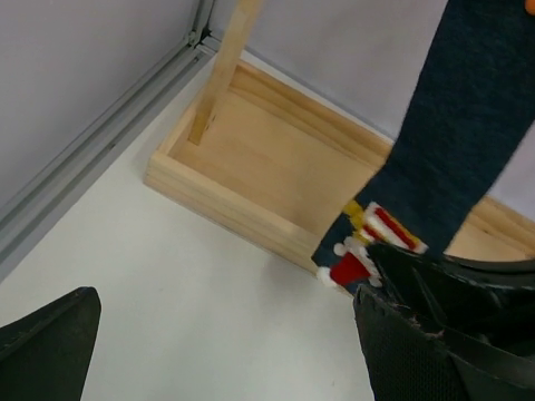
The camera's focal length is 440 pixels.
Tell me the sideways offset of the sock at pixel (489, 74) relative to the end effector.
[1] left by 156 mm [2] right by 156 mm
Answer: [2]
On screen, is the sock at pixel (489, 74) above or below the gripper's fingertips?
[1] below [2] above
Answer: [2]
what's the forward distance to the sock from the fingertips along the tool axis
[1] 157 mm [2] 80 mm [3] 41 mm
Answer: [1]
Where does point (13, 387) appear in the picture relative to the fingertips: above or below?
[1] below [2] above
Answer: [1]
